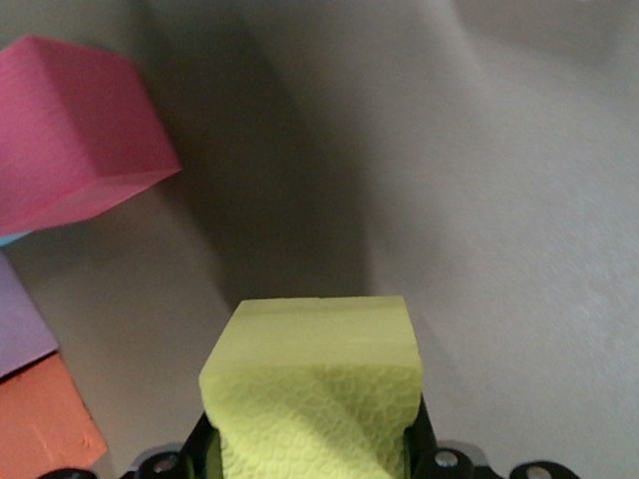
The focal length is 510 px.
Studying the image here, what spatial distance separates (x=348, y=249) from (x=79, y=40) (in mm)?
167

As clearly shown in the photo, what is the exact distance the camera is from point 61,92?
0.637 feet

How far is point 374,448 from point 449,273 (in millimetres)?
116

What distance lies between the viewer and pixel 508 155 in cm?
21.1

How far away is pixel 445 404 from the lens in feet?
0.783

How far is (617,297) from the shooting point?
0.689 ft

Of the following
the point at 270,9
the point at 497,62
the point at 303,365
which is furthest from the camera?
the point at 270,9

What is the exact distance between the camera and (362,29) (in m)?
0.217

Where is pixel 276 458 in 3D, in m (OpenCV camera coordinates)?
(-0.011, 0.055, 0.129)

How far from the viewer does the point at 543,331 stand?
0.221 meters

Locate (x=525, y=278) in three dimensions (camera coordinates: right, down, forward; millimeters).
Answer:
(91, 17, 219)

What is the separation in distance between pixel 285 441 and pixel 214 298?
0.139 meters

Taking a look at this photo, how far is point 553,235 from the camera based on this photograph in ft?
0.697

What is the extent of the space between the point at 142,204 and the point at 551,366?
21.0cm

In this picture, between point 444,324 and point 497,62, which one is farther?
point 444,324

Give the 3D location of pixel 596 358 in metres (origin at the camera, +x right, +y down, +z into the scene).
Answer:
(0.123, 0.053, 0.217)

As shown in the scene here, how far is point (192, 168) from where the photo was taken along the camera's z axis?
24.9 cm

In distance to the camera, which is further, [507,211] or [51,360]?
[51,360]

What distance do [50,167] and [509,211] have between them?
18.6 cm

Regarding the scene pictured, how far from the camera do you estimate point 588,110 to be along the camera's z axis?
7.87 inches

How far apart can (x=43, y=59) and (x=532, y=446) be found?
0.263 m

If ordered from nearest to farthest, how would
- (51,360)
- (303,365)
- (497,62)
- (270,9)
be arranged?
(303,365) → (497,62) → (270,9) → (51,360)
